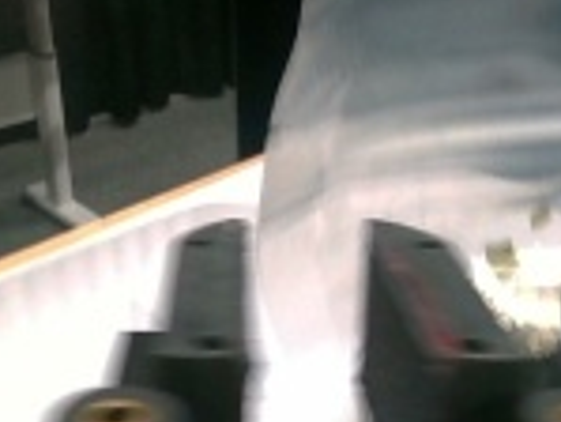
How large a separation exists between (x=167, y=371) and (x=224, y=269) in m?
0.020

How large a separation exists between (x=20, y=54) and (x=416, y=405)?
1877mm

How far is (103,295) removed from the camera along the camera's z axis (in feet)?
1.153

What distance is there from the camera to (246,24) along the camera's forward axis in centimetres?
155.0

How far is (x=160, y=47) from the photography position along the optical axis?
242.0 centimetres

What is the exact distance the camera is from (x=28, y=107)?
186.1 cm

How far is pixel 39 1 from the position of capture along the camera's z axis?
170.9 cm

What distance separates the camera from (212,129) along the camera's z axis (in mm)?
2452

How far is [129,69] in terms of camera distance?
2362 mm

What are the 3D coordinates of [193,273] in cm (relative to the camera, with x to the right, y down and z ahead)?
(-1.0, 0.8, 9.7)

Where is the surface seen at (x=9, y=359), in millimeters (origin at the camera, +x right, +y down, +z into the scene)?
(-112, 61, 327)

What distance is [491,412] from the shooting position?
75mm

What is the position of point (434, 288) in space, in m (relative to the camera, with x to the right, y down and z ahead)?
(0.017, 0.008, 0.090)

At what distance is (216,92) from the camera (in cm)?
264.2
